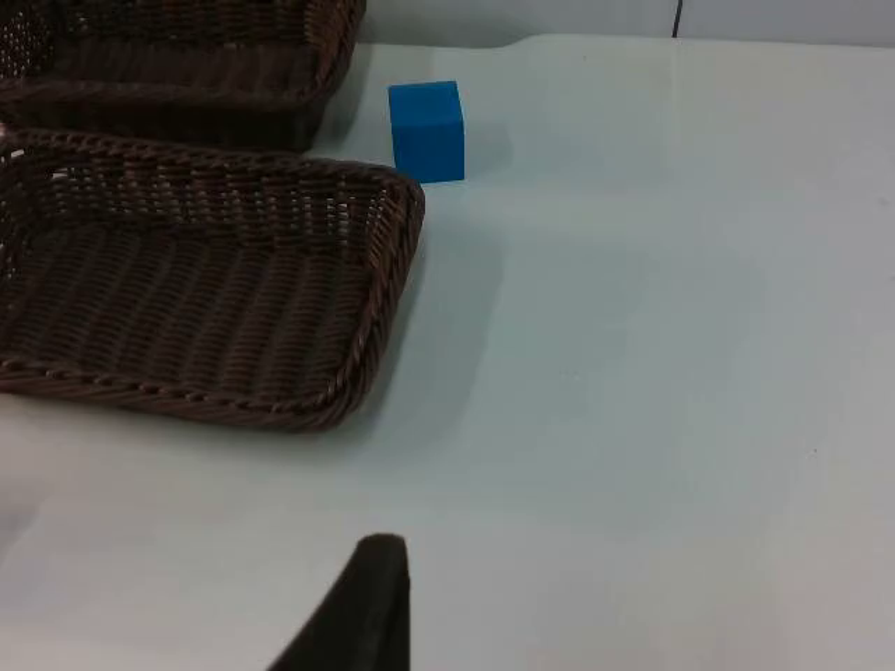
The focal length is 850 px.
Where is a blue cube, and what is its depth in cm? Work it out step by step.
Location: (427, 129)
Opposite edges: (423, 82), (432, 183)
Size in the image = √((432 - 423)² + (183 - 82)²) = 101 px
Physical size ≈ 6.8 cm
Depth = focal length · physical size / size in the image = 850 · 6.8 / 101 = 57.2 cm
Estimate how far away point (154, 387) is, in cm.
42.3
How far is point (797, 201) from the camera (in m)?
0.580
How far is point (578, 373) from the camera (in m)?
0.491
